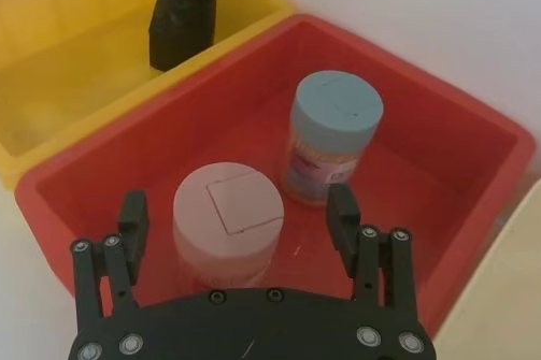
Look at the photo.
the blue-lidded jar near (x=337, y=115) width (real) (cm)	4
the blue-lidded jar near (x=337, y=115) longest visible dimension (cm)	9
range to the blue-lidded jar near (x=337, y=115) (cm)	23
